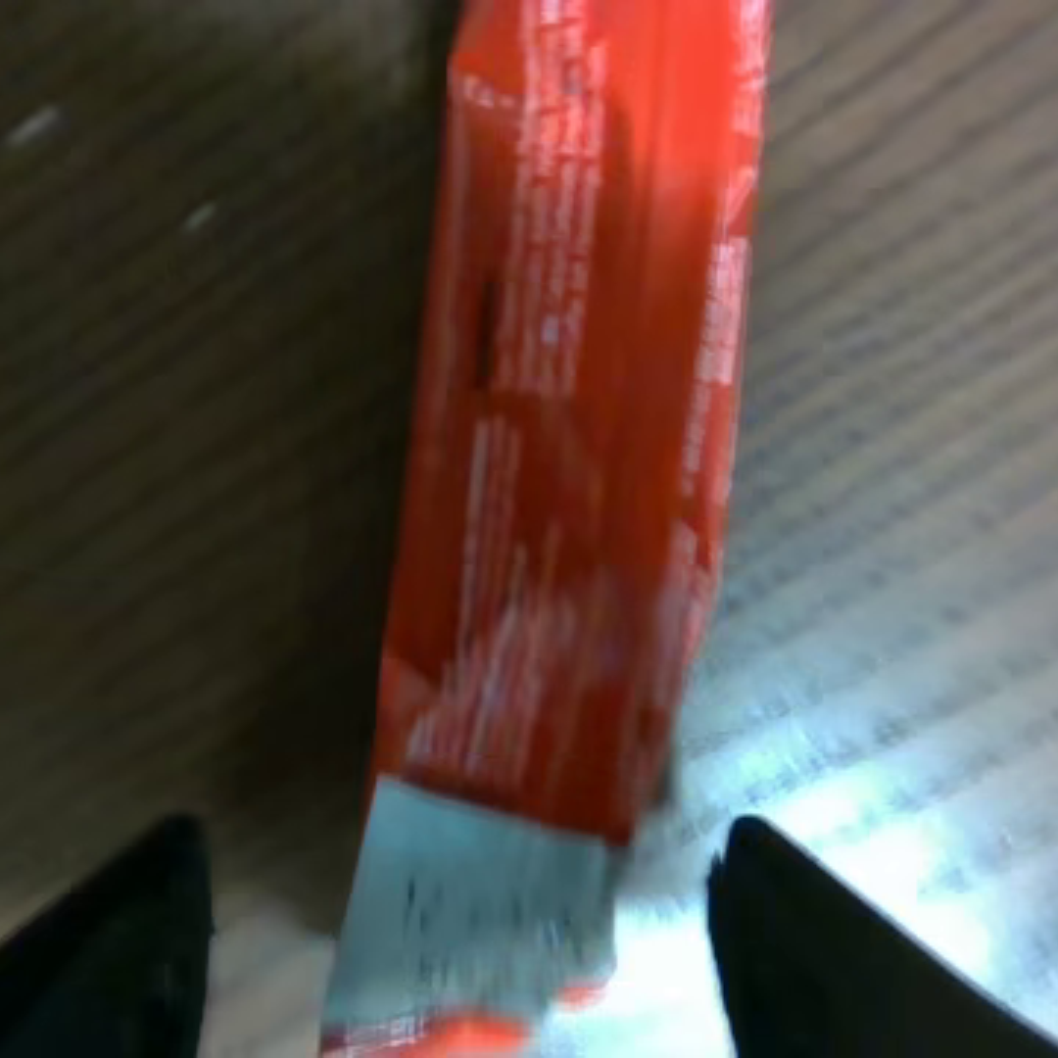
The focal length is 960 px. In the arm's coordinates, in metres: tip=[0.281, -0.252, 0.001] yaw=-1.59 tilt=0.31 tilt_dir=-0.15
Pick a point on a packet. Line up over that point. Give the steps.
Packet: pixel (601, 157)
Spot straight below the gripper: (444, 868)
Offset right in the image ~ 0.013 m
Offset up in the image ~ 0.067 m
Image right, in the arm's axes = (cos(yaw), sin(yaw)) = (cos(-1.59), sin(-1.59)) = (-0.019, -1.000)
Image up, in the arm's axes = (-sin(yaw), cos(yaw)) = (1.000, -0.019)
Move = offset right * image right + offset up * image up = 0.013 * (-0.019, -1.000) + 0.067 * (1.000, -0.019) = (0.067, -0.014) m
Target = tip + move = (0.281, -0.252) + (0.067, -0.014) = (0.348, -0.266) m
Distance to move = sqrt(0.067**2 + (-0.014)**2) = 0.068 m
Lined up already (within 0.02 m)? 0.068 >= 0.02, so no
